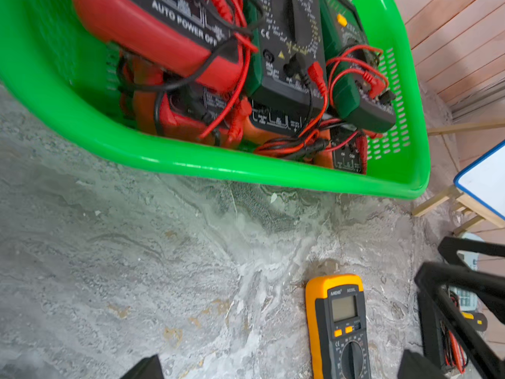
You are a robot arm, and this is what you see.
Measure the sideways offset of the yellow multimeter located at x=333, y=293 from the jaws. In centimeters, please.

right 5.5

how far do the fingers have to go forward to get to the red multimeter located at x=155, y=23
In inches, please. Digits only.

3.2

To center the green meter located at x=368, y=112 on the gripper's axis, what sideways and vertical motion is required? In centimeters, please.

right 8.4, up 6.5

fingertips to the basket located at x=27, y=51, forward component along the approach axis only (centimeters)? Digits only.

5.1

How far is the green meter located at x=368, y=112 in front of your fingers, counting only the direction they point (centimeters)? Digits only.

19.6

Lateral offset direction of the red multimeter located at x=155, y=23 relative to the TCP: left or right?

left

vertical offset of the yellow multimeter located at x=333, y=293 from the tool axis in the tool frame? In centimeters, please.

down 9.4

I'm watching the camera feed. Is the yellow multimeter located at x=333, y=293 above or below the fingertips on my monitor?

above

